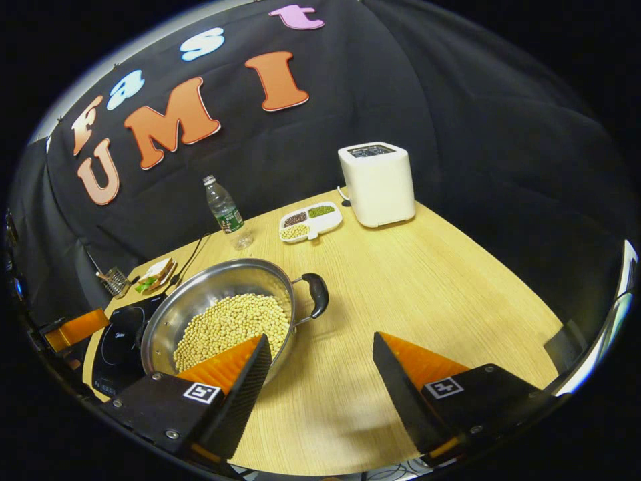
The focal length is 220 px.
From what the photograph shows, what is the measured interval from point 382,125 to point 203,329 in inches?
32.74

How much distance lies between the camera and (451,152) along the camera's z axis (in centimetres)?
62.9

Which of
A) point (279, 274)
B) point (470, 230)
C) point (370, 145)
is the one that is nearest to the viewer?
point (279, 274)

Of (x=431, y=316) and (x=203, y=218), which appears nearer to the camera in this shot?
(x=431, y=316)

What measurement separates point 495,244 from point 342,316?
2.363 feet

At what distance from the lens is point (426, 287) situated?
0.861 ft

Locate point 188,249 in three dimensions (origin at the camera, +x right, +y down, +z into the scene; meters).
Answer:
(-0.456, 0.033, 0.644)

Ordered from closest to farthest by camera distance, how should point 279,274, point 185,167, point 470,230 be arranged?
point 279,274, point 185,167, point 470,230

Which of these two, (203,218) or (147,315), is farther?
(203,218)

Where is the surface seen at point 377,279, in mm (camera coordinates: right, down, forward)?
(85, 65, 306)

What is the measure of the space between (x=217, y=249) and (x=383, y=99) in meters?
0.80

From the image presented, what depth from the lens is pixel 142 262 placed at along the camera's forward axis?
780 mm

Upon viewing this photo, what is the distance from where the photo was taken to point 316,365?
21.2 cm

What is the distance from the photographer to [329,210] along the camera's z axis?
526mm

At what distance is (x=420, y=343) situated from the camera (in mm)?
197

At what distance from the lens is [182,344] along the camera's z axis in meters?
0.26

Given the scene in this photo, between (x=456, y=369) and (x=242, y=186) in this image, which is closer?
(x=456, y=369)

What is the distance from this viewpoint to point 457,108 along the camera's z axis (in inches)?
19.31

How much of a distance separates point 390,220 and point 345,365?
304 millimetres

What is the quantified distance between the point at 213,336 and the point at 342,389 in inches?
8.43

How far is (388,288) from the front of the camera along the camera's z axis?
285 millimetres

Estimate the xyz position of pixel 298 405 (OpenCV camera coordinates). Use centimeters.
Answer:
(-2.2, 20.1, 16.6)

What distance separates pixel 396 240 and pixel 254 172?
0.55 m
